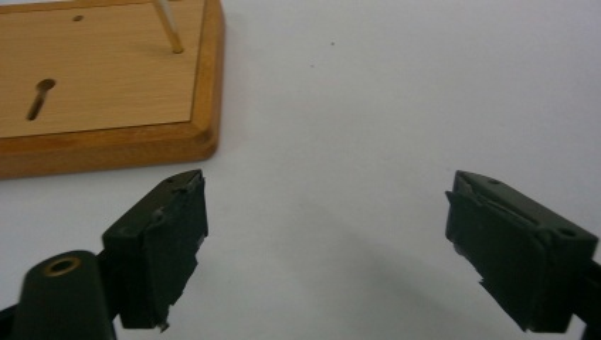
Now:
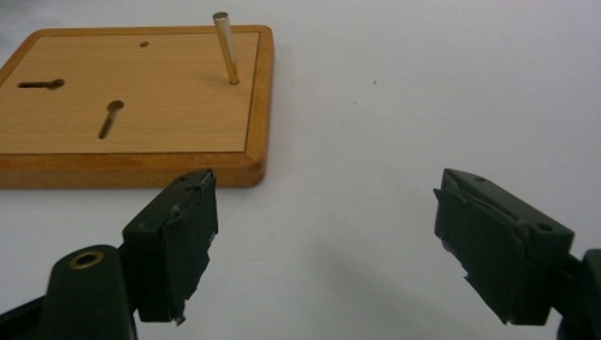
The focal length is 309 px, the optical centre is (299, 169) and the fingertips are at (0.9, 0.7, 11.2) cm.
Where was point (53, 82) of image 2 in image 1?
out of view
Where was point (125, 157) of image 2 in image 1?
[57, 138]
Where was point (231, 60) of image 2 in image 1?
[171, 29]
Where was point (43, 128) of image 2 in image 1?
out of view
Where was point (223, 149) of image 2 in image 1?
[166, 120]
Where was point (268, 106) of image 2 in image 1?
[219, 73]
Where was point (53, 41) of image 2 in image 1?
out of view
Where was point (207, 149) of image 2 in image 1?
[149, 122]
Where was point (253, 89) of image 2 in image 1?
[198, 57]
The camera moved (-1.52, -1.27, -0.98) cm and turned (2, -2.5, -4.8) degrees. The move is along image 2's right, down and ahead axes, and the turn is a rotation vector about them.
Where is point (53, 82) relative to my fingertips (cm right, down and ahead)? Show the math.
In image 1: out of view, so can't triangulate
Depth ≈ 18.9 cm
Right of the camera ≈ -15.3 cm
Down from the camera ≈ -5.4 cm
From the fingertips = (right, down, depth) − fingertips = (-15.3, -5.4, 18.9) − (0.9, 0.7, 11.2) = (-16.2, -6.1, 7.7) cm
Between the fingers? no
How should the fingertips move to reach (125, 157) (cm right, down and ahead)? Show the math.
In image 1: (57, 138)
Lens distortion: small
Corrected for the turn = (57, 138) rotated by (-2, 2.5, 4.8) degrees = (82, 131)
Shift in x = 82 − 125 = -43 px
Pixels from centre = 82 − 299 = -217 px
Depth = (focal length × move right − pixels from centre × move ahead) / shift = (309 × (-1.52) − (-217) × (-0.98)) / (-43) = (-469.68 − 212.66) / (-43) = -682.34 / (-43) = 15.9 cm
Right of the camera = (x − centre x) × depth / focal length = (125 − 299) × 15.9 / 309 = -9.0 cm
Down from the camera = (y − centre y) × depth / focal length = (157 − 169) × 15.9 / 309 = -0.6 cm
From the fingertips = (right, down, depth) − fingertips = (-9.0, -0.6, 15.9) − (0.9, 0.7, 11.2) = (-9.9, -1.3, 4.7) cm
Between the fingers? no
